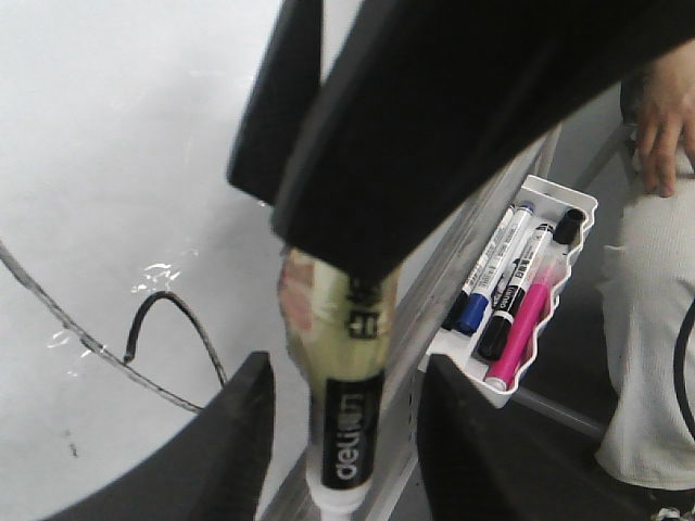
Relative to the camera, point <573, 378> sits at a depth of 102.8 centimetres.
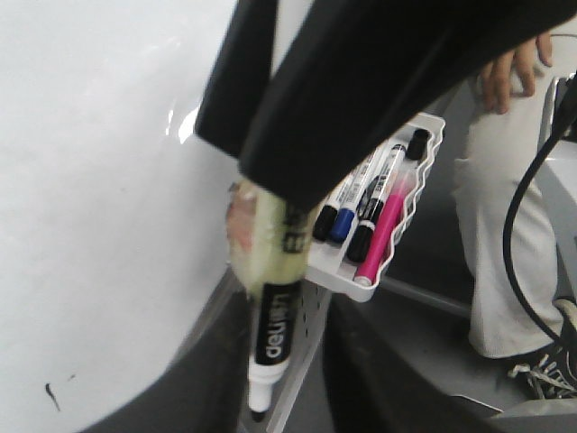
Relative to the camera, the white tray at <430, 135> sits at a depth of 51.5 centimetres.
